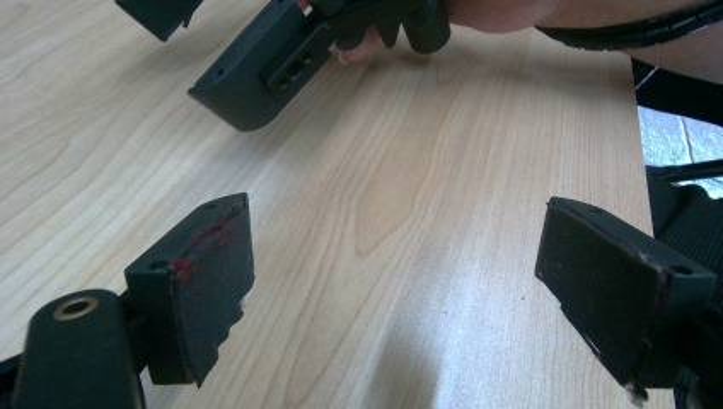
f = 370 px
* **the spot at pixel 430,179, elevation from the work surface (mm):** 0
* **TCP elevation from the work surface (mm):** 35
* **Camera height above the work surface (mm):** 126
